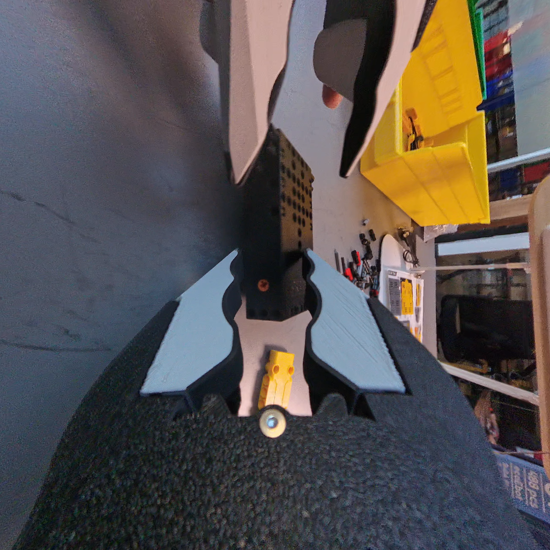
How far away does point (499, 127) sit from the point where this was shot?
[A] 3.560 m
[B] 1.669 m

[A] 3.560 m

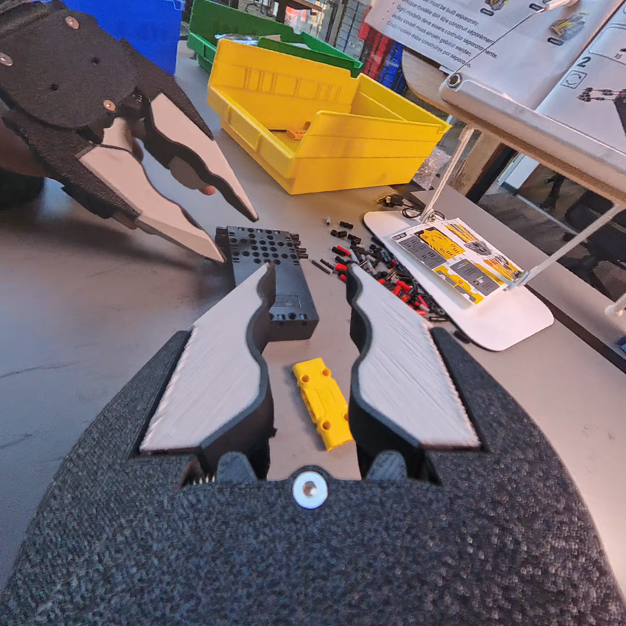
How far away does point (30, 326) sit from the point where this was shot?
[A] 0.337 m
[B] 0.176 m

[B] 0.176 m

